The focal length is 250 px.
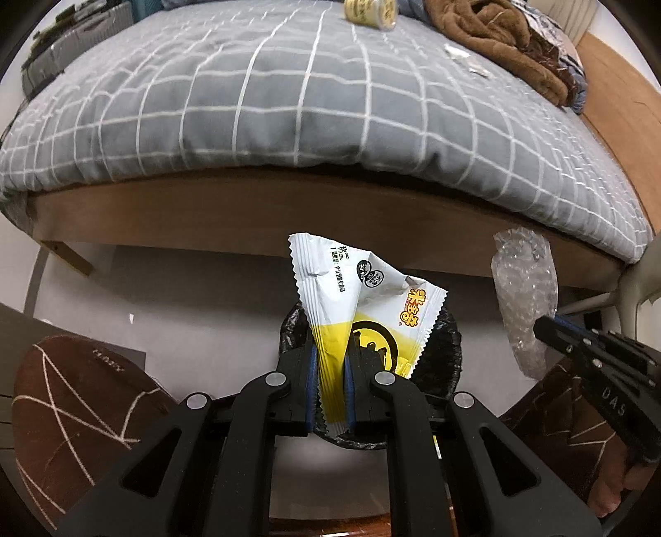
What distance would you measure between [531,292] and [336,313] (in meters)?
0.143

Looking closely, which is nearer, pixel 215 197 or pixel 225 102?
pixel 225 102

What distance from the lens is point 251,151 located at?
17.5cm

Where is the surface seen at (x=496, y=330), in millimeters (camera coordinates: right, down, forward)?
(536, 188, 668)

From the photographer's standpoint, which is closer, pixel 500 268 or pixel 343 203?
pixel 500 268

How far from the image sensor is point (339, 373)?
9.5 centimetres

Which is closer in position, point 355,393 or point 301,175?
point 355,393

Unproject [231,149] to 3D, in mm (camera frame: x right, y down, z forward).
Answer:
(-75, -95, 173)

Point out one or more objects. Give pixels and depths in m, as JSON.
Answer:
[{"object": "black-lined bin", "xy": [446, 351], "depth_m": 0.369}, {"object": "snack wrapper", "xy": [351, 298], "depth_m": 0.102}]

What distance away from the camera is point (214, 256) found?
0.632m

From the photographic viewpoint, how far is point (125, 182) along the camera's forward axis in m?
0.207

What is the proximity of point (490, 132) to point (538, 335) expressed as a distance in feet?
0.579

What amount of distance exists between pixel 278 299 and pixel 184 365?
0.967 feet

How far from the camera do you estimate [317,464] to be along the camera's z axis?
47.5cm

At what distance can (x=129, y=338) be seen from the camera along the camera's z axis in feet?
1.687

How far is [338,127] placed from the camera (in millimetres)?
162

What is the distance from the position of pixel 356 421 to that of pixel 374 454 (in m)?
0.606

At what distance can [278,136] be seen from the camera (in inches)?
6.62
